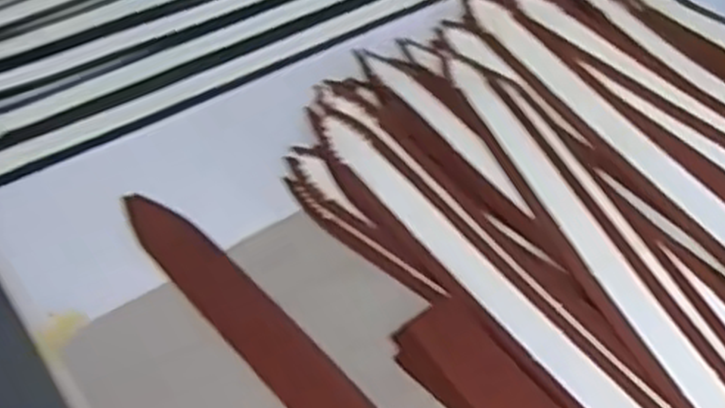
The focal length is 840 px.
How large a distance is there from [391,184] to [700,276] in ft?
0.637

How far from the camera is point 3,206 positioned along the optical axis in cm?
54.8

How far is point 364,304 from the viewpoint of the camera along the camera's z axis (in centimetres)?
49.2

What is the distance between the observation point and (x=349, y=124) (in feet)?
1.788

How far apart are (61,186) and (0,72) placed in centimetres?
11.2

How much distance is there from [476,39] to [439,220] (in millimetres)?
158

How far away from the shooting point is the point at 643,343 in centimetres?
44.3

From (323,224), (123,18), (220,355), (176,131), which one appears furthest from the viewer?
(123,18)

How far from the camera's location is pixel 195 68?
0.629 metres

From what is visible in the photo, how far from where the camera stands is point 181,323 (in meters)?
0.487

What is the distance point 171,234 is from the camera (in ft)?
1.746

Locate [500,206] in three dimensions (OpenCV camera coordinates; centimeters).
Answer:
(8.2, 0.2, 50.0)

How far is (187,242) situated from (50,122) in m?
0.134

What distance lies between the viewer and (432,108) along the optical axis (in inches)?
21.25

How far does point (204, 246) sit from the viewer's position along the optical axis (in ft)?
1.721

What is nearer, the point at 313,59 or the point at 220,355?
the point at 220,355

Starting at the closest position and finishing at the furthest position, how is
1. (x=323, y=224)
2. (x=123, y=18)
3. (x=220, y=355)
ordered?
(x=220, y=355) < (x=323, y=224) < (x=123, y=18)

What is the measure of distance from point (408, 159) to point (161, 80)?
0.653 ft

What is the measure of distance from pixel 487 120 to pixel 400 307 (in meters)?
0.142

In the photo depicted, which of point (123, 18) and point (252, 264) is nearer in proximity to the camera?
point (252, 264)

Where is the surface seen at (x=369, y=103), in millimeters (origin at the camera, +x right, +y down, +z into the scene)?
(5, -65, 550)

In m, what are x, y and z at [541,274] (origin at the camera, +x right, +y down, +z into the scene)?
(0.102, 0.041, 0.476)
